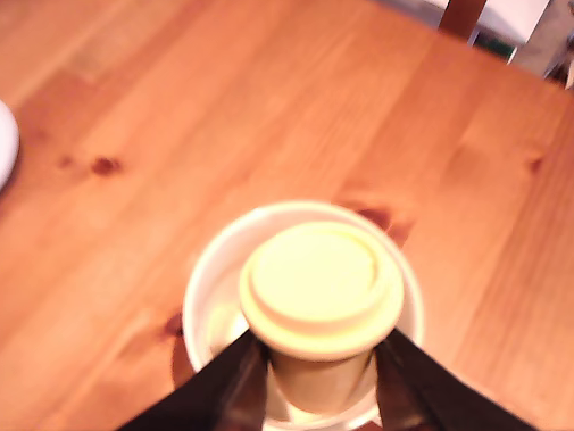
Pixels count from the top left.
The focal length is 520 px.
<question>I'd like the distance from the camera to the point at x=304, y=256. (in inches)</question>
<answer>4.2 inches</answer>
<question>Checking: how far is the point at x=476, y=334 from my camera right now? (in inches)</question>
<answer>10.0 inches</answer>
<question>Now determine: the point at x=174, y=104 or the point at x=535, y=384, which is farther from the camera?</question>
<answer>the point at x=174, y=104</answer>
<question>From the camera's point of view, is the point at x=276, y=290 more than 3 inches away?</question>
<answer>yes</answer>
